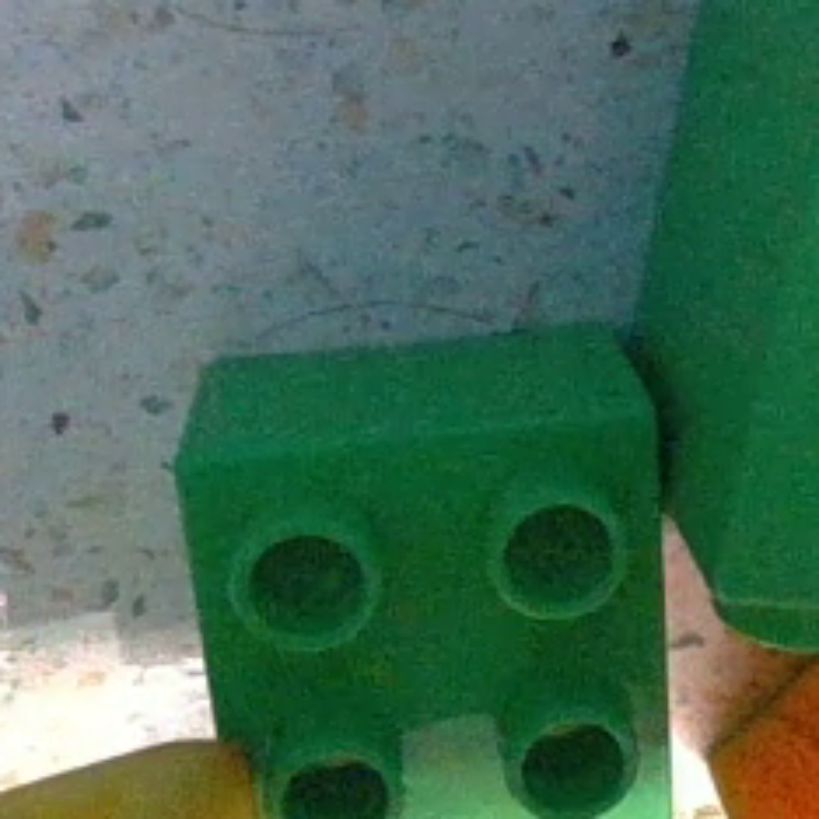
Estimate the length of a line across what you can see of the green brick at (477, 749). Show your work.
True span ≈ 2.9 cm
Opposite edges: (252, 760), (665, 741)
Span in pixels = √((665 − 252)² + (760 − 741)²) = 413 px
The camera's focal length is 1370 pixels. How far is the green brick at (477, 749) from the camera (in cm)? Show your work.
Depth = focal length × true span / span in pixels = 1370 × 2.9 / 413 = 9.6 cm
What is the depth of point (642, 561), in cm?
9.4
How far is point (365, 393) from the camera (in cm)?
9.5
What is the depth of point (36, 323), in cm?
10.0
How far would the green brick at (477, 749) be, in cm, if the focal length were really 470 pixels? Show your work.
Depth = focal length × true span / span in pixels = 470 × 2.9 / 413 = 3.3 cm
